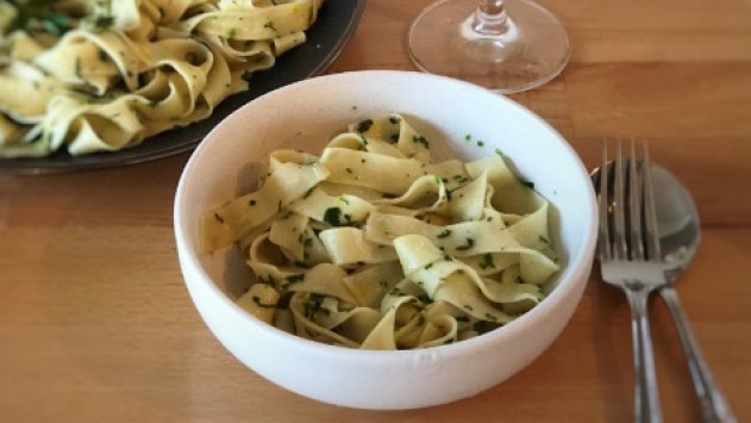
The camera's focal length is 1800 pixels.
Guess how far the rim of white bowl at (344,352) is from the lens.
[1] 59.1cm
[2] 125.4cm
1
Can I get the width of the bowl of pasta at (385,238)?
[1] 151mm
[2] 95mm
1
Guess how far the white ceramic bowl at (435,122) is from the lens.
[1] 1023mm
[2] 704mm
2
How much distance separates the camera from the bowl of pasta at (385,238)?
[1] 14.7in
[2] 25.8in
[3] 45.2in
2
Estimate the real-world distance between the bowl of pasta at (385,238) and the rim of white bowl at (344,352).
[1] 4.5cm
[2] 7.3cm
2
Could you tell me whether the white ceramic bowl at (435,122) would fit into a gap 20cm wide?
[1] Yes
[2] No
1
